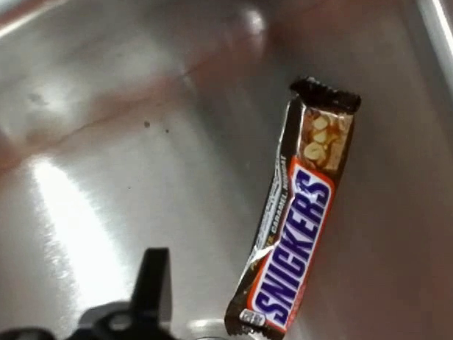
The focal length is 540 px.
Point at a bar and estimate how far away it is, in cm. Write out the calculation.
Location: (298, 218)
Endpoints: (259, 332), (328, 87)
Size in pixels = √((328 − 259)² + (332 − 87)²) = 255 px
Actual size ≈ 12.2 cm
Depth = focal length × actual size / size in pixels = 540 × 12.2 / 255 = 25.8 cm
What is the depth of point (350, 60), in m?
0.25
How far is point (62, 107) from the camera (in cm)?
26.4
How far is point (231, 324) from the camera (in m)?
0.27
